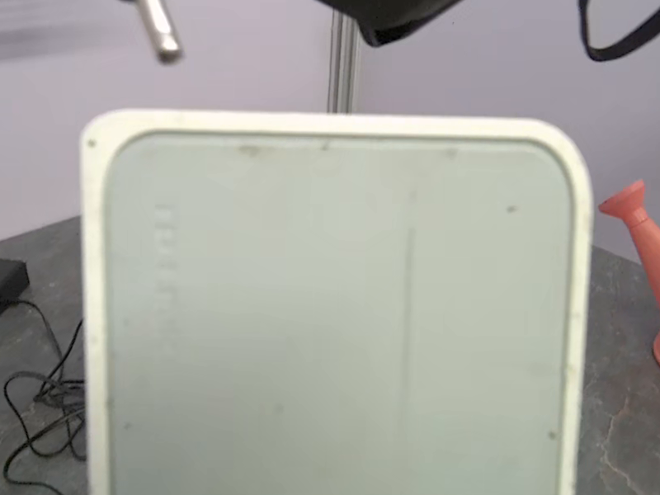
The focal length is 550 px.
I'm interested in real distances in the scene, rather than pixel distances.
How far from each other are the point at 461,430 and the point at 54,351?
0.454 m

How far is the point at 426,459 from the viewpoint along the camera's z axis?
0.082 m

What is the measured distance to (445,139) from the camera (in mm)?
77

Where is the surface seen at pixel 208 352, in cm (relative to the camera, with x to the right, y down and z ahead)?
(-1.7, 1.4, 7.9)

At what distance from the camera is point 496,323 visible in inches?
3.16

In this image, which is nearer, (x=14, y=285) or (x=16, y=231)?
(x=14, y=285)

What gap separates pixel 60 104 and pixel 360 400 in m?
0.651

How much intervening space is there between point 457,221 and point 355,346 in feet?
0.072

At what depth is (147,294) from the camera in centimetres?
7.7

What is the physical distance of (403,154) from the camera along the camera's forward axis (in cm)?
7.7

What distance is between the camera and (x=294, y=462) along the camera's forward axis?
0.268ft

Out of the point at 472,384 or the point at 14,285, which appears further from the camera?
the point at 14,285

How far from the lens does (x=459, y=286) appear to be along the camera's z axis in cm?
7.9

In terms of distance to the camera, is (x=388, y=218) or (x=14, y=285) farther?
(x=14, y=285)

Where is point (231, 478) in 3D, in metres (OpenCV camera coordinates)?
(-0.014, 0.031, 0.081)

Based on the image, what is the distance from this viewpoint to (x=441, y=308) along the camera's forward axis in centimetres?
8.0

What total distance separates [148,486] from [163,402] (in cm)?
1.2

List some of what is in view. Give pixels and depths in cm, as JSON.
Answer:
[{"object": "switch", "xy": [335, 397], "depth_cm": 8.1}]
